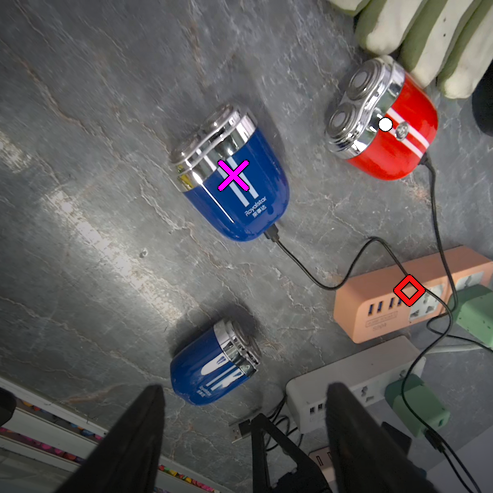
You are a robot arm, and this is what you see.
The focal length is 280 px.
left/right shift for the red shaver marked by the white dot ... 3.4 inches to the right
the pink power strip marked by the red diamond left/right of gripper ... right
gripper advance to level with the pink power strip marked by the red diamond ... 5.5 inches
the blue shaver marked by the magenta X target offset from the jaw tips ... 0.1 inches to the left, 2.0 inches up, 3.4 inches forward
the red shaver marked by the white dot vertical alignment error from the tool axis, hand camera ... 2.9 inches up
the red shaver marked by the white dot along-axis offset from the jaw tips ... 4.5 inches
